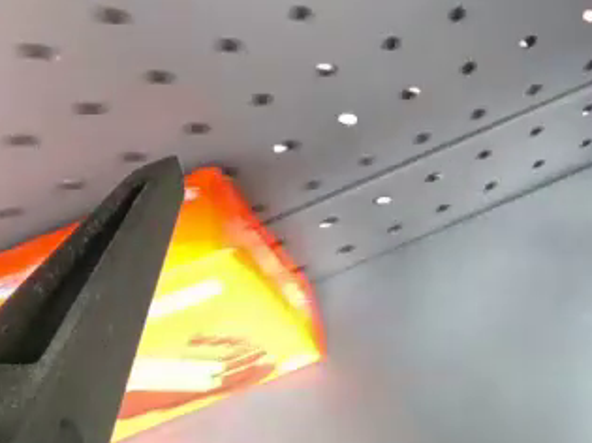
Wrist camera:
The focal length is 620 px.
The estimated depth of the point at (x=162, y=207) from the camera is 5 inches.
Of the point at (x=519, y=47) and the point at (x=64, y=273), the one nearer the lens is the point at (x=64, y=273).
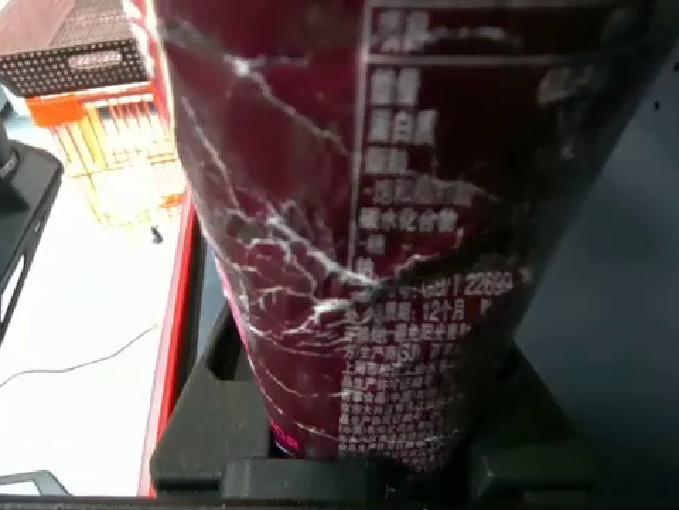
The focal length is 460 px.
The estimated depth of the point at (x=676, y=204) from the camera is 11 inches.
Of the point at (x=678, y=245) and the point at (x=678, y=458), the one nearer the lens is the point at (x=678, y=458).
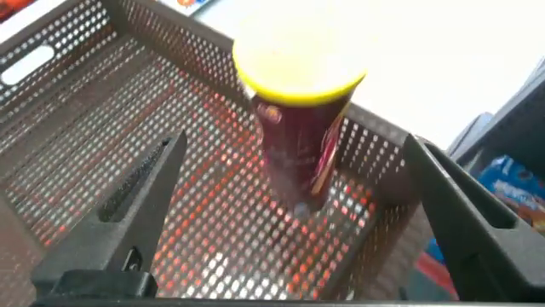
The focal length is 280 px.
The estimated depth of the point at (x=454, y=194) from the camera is 4 inches.
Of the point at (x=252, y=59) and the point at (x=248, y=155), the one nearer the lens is the point at (x=252, y=59).
